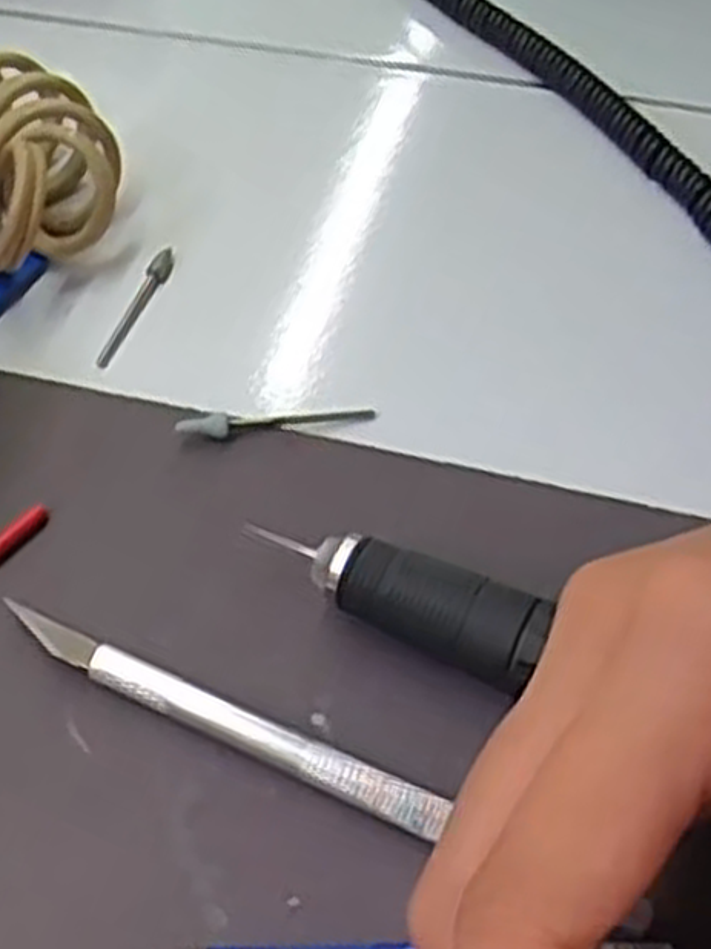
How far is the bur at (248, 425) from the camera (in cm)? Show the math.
Endpoints: (174, 426), (372, 421)
Actual size ~ 4.8 cm
Apparent size = sqrt((372 - 174)**2 + (426 - 421)**2) = 198 px
Focal length ~ 1190 px
Distance from the camera = focal length * actual size / apparent size = 1190 * 4.8 / 198 = 28.8 cm
